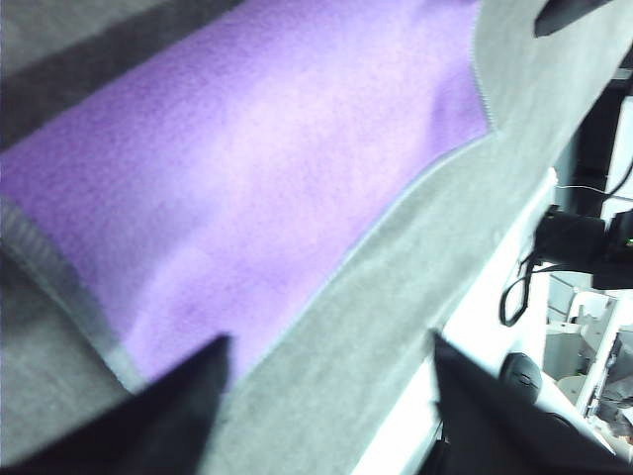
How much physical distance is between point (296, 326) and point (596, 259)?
405 millimetres

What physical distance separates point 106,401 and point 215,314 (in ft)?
0.14

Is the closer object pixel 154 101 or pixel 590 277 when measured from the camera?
pixel 154 101

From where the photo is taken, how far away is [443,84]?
0.23 meters

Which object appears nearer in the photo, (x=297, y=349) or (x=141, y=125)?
(x=141, y=125)

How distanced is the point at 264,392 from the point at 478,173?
0.22 meters

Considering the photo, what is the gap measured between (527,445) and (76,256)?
102mm

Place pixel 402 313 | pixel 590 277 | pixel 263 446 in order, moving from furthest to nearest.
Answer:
1. pixel 590 277
2. pixel 402 313
3. pixel 263 446

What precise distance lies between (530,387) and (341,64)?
1.579ft

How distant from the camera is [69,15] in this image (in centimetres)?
11.1

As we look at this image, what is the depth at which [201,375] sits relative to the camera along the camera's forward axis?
0.10 metres

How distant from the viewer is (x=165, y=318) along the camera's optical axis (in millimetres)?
137

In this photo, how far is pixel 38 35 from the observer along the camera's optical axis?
107mm

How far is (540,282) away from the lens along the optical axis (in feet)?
1.86

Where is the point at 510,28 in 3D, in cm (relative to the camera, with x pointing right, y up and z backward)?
(12.5, 14.4, -31.2)

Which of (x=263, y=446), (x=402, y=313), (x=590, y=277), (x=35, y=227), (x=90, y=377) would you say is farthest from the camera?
(x=590, y=277)

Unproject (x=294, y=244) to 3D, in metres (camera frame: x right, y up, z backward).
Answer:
(-0.014, -0.003, -0.177)

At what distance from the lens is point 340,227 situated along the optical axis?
0.20 m

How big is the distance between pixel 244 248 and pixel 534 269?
0.46 metres

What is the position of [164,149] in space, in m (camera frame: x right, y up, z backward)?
(-0.042, 0.022, -0.114)

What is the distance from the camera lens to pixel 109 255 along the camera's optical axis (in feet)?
0.37

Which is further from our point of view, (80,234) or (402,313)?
(402,313)

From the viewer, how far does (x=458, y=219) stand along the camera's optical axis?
0.33 metres
